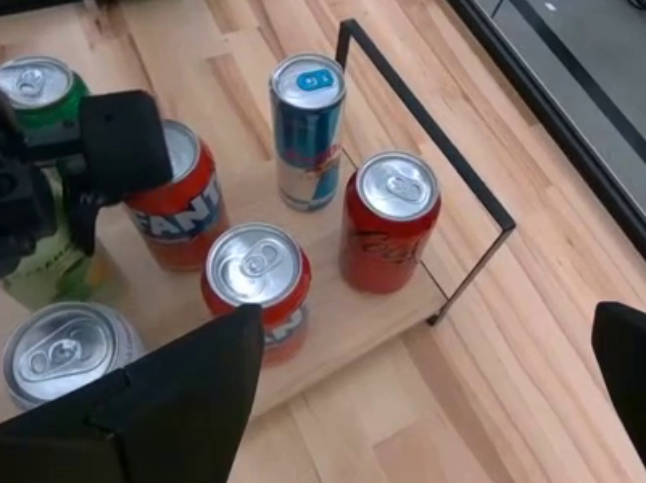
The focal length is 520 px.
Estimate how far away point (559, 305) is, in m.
0.51
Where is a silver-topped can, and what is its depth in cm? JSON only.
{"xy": [76, 342], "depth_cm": 27.1}
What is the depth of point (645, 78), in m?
1.96
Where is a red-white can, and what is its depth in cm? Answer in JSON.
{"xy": [258, 266], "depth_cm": 30.4}
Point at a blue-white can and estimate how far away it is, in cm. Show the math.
Pixel: (310, 84)
Endpoints: (275, 134), (337, 129)
Size in the image = √((337 − 275)² + (134 − 129)²) = 62 px
Actual size ≈ 4.7 cm
Depth = focal length × actual size / size in the image = 520 × 4.7 / 62 = 39.4 cm
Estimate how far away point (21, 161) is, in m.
0.26
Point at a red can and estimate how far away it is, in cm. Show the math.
Pixel: (392, 198)
Endpoints: (343, 218), (434, 226)
Size in the image = √((434 − 343)² + (226 − 218)²) = 91 px
Actual size ≈ 6.2 cm
Depth = focal length × actual size / size in the image = 520 × 6.2 / 91 = 35.4 cm
